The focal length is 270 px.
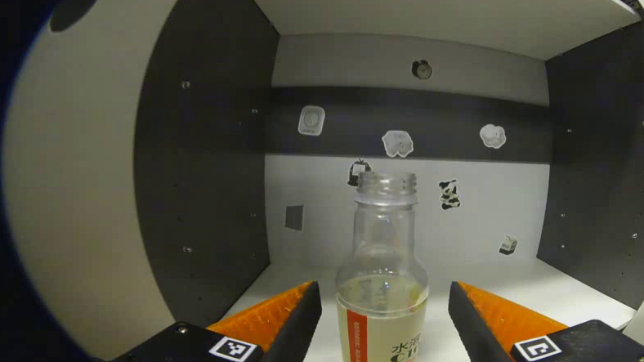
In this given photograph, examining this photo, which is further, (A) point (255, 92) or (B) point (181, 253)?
(A) point (255, 92)

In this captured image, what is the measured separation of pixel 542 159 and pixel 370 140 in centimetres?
30.2

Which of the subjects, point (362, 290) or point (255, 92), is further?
point (255, 92)

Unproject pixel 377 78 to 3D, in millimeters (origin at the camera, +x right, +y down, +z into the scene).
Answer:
(78, -176, 361)

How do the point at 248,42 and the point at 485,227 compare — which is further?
the point at 485,227

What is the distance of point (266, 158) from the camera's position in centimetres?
39.7

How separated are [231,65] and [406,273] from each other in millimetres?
287

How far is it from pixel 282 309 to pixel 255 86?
1.032 feet

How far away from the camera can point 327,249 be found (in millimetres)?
400

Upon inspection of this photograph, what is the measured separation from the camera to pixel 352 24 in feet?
1.079

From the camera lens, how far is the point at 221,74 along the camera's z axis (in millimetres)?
246

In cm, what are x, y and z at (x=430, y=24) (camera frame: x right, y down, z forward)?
(14.3, -26.3, 29.4)

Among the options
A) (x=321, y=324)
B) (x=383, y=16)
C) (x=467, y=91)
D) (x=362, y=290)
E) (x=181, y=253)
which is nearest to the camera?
(x=362, y=290)

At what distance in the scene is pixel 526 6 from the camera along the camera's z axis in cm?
17.4

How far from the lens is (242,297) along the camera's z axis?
30.1 cm

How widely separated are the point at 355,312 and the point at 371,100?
0.325 meters

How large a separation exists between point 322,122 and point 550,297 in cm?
44.0

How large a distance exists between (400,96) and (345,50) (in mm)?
123

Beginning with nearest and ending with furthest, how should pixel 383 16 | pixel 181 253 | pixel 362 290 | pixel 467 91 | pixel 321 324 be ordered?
pixel 362 290 → pixel 181 253 → pixel 321 324 → pixel 383 16 → pixel 467 91

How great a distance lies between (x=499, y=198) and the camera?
1.140ft

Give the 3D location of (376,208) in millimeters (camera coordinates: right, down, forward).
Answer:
(30, 18, 143)

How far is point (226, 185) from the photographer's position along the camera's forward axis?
288 mm

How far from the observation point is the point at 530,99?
318mm
